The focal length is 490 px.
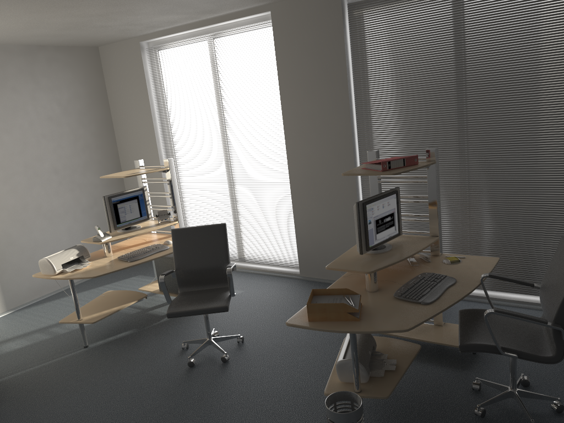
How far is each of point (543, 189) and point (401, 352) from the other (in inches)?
77.0

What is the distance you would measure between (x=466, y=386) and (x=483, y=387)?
105 mm

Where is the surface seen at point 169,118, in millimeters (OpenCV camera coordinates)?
(-1431, -1192, 6236)

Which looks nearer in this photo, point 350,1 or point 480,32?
point 480,32

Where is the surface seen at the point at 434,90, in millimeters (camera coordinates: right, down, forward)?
(1373, -1086, 4387)

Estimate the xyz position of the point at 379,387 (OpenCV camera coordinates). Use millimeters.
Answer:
(596, 1072, 2976)

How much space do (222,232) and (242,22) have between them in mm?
2527

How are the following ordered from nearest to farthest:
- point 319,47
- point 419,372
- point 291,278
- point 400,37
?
1. point 419,372
2. point 400,37
3. point 319,47
4. point 291,278

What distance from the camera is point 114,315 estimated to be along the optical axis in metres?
5.22

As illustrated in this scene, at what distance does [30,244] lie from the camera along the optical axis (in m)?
5.85

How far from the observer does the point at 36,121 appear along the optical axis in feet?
19.2

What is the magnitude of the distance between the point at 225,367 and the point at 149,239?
1898 millimetres

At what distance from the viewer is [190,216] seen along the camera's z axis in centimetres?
649

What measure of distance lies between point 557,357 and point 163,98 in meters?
5.27

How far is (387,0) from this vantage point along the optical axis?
4.41 m

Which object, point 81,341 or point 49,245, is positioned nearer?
point 81,341

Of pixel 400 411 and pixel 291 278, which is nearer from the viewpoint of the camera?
pixel 400 411

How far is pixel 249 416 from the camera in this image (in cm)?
329

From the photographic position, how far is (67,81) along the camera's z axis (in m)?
6.18

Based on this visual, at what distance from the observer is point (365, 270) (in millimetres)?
3233

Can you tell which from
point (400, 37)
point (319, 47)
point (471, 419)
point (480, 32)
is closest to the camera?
point (471, 419)

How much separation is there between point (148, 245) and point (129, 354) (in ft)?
3.84

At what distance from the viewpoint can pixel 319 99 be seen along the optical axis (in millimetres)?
4956
